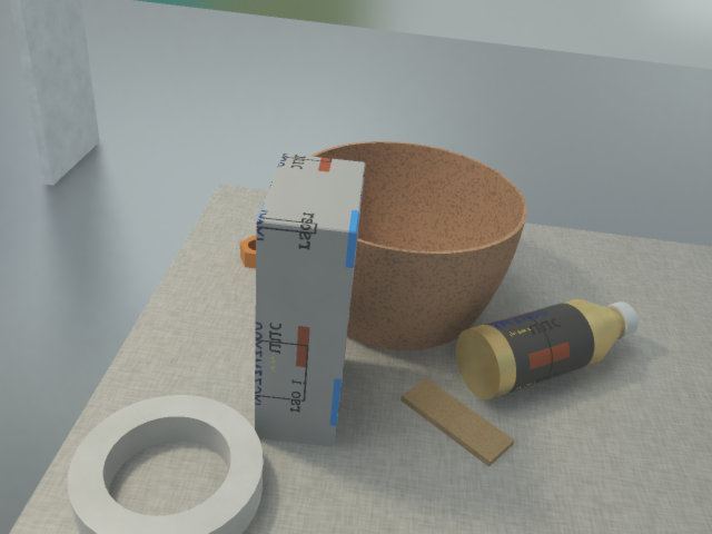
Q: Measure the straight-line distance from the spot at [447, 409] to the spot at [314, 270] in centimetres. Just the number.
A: 18.0
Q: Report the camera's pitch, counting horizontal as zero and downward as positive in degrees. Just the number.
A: 34
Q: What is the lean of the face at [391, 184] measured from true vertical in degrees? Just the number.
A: 7
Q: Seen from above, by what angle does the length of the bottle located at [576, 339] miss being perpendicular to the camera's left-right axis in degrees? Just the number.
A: 59
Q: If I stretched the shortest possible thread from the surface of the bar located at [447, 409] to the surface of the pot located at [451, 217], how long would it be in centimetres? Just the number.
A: 3.5
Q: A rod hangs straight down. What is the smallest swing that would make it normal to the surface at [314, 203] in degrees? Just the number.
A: 0
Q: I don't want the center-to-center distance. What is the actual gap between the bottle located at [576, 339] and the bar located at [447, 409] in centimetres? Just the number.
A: 1.5
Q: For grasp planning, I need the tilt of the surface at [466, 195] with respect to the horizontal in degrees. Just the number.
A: 84
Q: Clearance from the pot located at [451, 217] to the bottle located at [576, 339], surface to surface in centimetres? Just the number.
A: 1.6
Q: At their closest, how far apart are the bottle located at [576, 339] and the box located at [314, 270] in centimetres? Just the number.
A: 8.7
